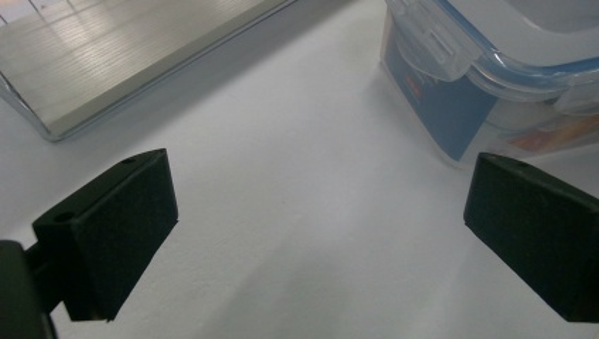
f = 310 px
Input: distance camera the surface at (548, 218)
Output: 6.8cm
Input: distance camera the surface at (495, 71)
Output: 11.0cm
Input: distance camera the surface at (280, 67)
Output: 22.3cm
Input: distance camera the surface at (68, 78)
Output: 20.4cm
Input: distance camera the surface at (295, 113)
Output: 19.5cm
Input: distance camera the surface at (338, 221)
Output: 15.0cm
